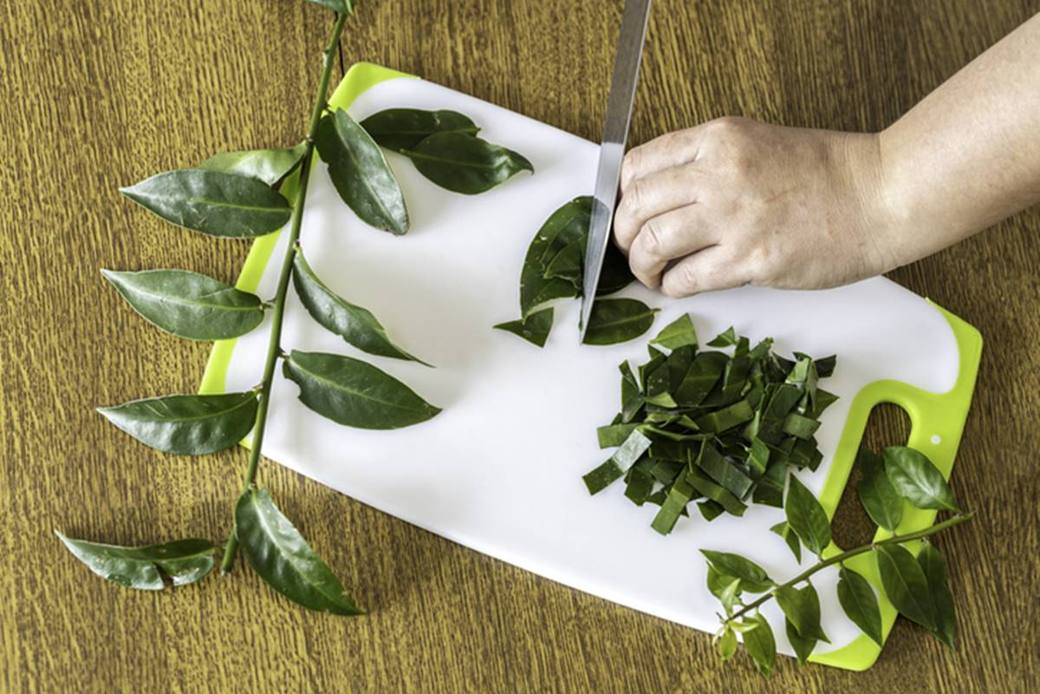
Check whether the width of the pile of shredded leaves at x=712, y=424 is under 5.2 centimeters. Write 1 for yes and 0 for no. 0
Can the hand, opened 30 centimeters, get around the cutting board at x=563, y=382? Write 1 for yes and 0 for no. 1
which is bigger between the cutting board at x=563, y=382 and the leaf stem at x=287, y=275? The cutting board.
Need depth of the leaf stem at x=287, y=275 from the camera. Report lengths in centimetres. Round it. About 80 centimeters.
